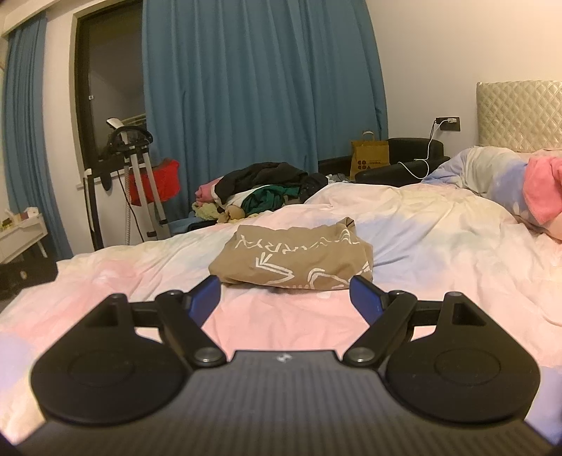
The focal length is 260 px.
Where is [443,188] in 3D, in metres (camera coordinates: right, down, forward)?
(0.551, -0.097, 0.775)

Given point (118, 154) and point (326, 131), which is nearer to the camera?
point (118, 154)

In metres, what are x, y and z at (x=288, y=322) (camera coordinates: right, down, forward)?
(0.006, 0.153, 0.352)

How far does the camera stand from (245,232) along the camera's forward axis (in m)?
0.510

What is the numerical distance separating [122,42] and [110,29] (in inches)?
8.49

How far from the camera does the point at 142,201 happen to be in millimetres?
1114

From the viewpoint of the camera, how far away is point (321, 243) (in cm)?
45.6

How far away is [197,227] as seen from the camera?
4.474 ft

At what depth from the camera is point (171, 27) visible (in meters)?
1.325

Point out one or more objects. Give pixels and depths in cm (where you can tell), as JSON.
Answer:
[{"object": "mustard-yellow paper shopping bag", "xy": [371, 154], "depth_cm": 162.2}, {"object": "cream quilted headboard", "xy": [520, 112]}, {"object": "dark wall socket", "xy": [447, 125], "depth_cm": 132.9}, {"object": "black padded armchair", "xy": [383, 175], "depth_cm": 119.1}, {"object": "white charging cable", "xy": [425, 160]}]

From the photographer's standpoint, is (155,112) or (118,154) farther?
(155,112)

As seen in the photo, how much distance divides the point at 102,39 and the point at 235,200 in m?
1.898

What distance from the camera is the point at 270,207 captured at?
1340 millimetres

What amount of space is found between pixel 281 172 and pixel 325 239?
37.27 inches

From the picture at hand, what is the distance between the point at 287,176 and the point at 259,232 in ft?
2.977

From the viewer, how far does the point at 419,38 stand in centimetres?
125.0

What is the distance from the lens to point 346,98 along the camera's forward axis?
1.788 m
